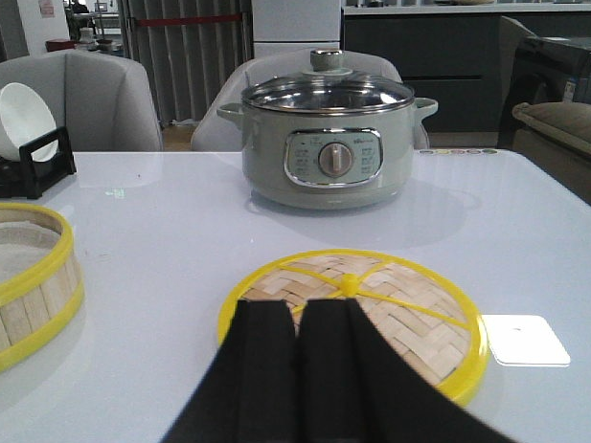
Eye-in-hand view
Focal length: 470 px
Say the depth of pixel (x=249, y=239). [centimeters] Estimated at 57 centimeters.
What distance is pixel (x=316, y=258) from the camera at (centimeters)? Pixel (x=316, y=258) sits about 47 centimeters away.
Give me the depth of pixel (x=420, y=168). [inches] Around 31 inches.
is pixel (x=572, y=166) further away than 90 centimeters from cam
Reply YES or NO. YES
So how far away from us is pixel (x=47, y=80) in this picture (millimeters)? 1013 millimeters from the camera.
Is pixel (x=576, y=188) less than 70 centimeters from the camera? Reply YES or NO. NO
